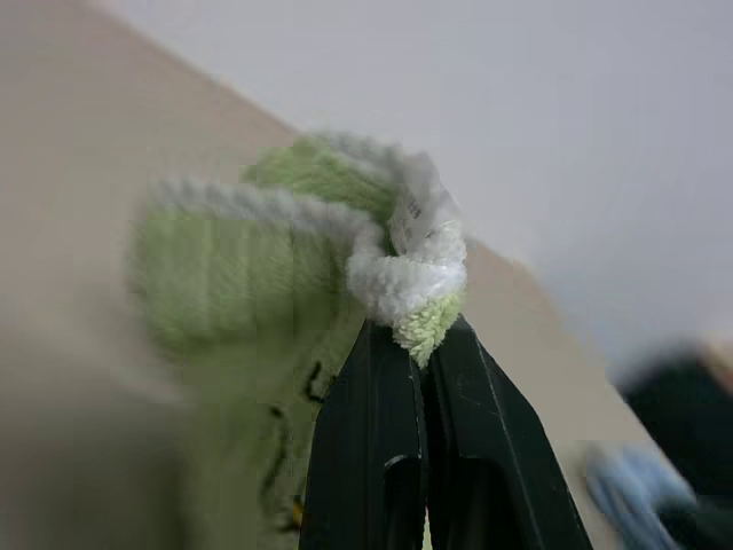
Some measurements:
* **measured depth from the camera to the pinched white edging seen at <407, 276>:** 7 centimetres
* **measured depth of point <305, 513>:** 5 centimetres
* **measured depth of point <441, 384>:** 7 centimetres
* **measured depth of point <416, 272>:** 7 centimetres
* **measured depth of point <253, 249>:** 12 centimetres
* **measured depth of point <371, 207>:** 11 centimetres
